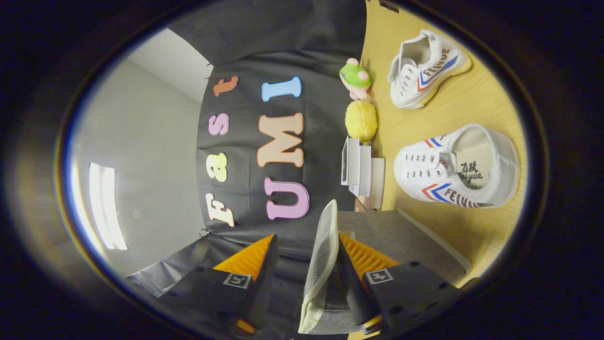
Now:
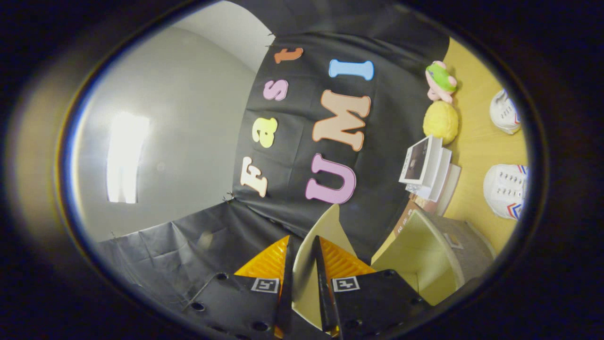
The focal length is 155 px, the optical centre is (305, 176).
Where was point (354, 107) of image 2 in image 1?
[288, 127]
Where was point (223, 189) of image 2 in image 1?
[197, 226]
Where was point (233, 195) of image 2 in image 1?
[207, 230]
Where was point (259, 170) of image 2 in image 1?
[222, 203]
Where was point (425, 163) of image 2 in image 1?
[347, 164]
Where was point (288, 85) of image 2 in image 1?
[228, 117]
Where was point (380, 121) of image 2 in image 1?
[315, 133]
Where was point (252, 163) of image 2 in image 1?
[214, 198]
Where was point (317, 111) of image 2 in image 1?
[258, 137]
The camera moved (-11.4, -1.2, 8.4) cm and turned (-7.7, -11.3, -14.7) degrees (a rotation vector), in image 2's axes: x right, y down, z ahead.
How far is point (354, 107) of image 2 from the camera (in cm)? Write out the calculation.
Match in image 1: (288, 127)
Lens distortion: too large to triangulate
Estimated depth: about 83.8 cm
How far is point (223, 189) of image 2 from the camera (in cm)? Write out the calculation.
Match in image 1: (197, 226)
Lens distortion: too large to triangulate
Estimated depth: about 156.4 cm
